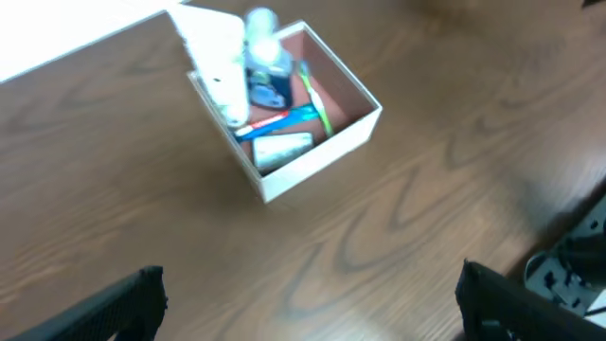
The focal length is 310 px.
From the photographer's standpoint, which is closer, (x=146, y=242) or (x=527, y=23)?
(x=146, y=242)

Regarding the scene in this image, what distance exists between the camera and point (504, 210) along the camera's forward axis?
457 mm

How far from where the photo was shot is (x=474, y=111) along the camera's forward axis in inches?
20.67

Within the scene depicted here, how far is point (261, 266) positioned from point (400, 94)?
0.36m

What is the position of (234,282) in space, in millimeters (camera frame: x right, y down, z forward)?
(-93, 146, 402)

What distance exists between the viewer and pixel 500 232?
44.3 centimetres

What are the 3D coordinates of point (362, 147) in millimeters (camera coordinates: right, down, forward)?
(90, -38, 488)

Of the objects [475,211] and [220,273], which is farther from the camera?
[475,211]

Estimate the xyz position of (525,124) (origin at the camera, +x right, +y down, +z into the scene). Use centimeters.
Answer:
(37.6, -7.9, 51.9)

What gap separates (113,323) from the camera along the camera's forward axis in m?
0.07

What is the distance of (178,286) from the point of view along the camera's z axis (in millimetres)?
397

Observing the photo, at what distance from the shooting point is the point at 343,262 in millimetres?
417

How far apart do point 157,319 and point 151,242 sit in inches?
14.52

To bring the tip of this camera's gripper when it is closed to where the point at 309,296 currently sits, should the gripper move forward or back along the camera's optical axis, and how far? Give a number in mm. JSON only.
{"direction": "forward", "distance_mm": 304}

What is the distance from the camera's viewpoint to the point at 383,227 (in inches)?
17.28

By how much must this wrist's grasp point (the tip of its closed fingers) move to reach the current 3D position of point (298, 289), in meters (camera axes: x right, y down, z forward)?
(-0.008, 0.121, 0.307)

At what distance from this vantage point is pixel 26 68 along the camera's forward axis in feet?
1.69

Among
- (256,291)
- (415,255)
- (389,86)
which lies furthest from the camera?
(389,86)

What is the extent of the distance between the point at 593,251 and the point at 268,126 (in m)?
0.46

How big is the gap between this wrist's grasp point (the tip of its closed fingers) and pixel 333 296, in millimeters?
334

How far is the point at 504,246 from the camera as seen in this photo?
43.5 cm

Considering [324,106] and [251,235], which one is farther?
[324,106]

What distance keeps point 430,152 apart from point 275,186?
258 mm

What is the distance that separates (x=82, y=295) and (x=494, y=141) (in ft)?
2.10

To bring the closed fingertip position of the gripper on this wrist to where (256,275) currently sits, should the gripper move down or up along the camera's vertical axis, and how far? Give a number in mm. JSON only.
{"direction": "down", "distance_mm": 104}

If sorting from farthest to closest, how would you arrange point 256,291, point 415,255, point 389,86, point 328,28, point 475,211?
point 328,28, point 389,86, point 475,211, point 415,255, point 256,291

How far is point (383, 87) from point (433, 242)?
0.27 meters
